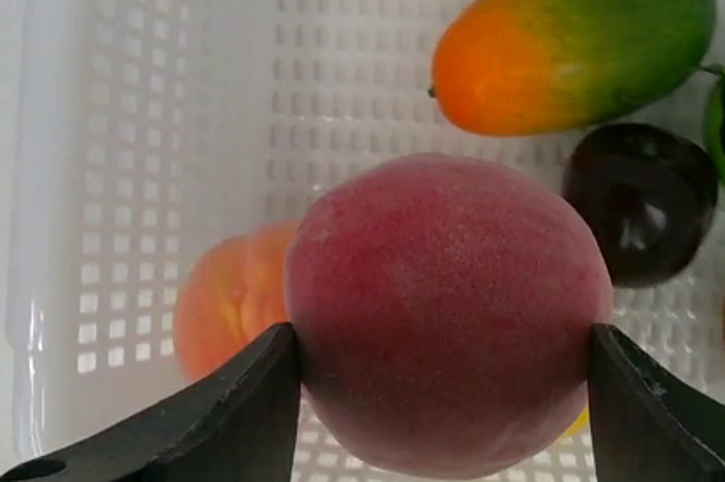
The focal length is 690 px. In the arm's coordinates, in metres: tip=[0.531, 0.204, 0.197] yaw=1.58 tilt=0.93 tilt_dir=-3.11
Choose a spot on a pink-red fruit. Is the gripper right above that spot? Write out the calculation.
Pink-red fruit: at (448, 313)
Spot straight below the gripper: (447, 337)
Error right in the picture ≈ 0.000 m
Error up in the picture ≈ 0.006 m
Picture right, in the arm's axes = (cos(yaw), sin(yaw)) = (cos(1.58), sin(1.58)) = (-0.009, 1.000)
Picture up, in the arm's axes = (-sin(yaw), cos(yaw)) = (-1.000, -0.009)
Move = error right × picture right + error up × picture up = 0.000 × (-0.009, 1.000) + 0.006 × (-1.000, -0.009) = (-0.006, 0.000) m
Goal = tip + move = (0.531, 0.204) + (-0.006, 0.000) = (0.525, 0.204) m
Distance to move = √((-0.006)² + 0.000²) = 0.006 m
Lined up (within 0.02 m)? 0.006 < 0.02, so yes
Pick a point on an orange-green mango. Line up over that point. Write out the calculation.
Orange-green mango: at (579, 39)
Spot straight below the gripper: (447, 337)
Error right in the picture ≈ 0.044 m
Error up in the picture ≈ 0.103 m
Picture right, in the arm's axes = (cos(yaw), sin(yaw)) = (cos(1.58), sin(1.58)) = (-0.009, 1.000)
Picture up, in the arm's axes = (-sin(yaw), cos(yaw)) = (-1.000, -0.009)
Move = error right × picture right + error up × picture up = 0.044 × (-0.009, 1.000) + 0.103 × (-1.000, -0.009) = (-0.103, 0.043) m
Goal = tip + move = (0.531, 0.204) + (-0.103, 0.043) = (0.428, 0.247) m
Distance to move = √((-0.103)² + 0.043²) = 0.112 m
Already lined up (within 0.02 m)? 0.112 ≥ 0.02, so no
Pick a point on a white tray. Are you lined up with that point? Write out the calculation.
White tray: at (168, 30)
Spot straight below the gripper: (447, 337)
Error right in the picture ≈ -0.111 m
Error up in the picture ≈ 0.108 m
Picture right, in the arm's axes = (cos(yaw), sin(yaw)) = (cos(1.58), sin(1.58)) = (-0.009, 1.000)
Picture up, in the arm's axes = (-sin(yaw), cos(yaw)) = (-1.000, -0.009)
Move = error right × picture right + error up × picture up = -0.111 × (-0.009, 1.000) + 0.108 × (-1.000, -0.009) = (-0.107, -0.112) m
Goal = tip + move = (0.531, 0.204) + (-0.107, -0.112) = (0.424, 0.092) m
Distance to move = √((-0.107)² + (-0.112)²) = 0.155 m
Lined up (within 0.02 m)? 0.155 ≥ 0.02, so no
